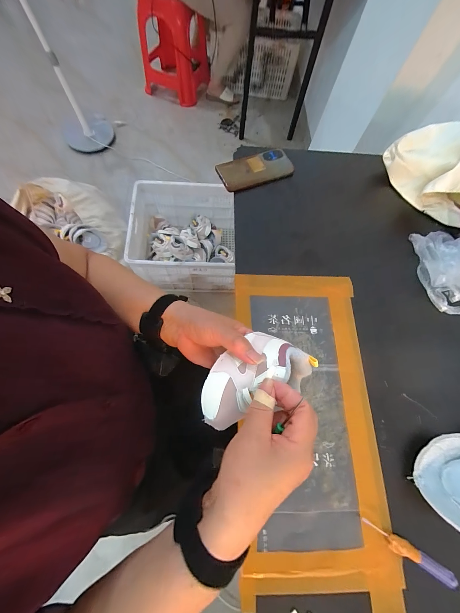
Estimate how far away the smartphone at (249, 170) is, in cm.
51.8
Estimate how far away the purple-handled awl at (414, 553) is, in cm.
30.5
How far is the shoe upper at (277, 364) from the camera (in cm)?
27.8
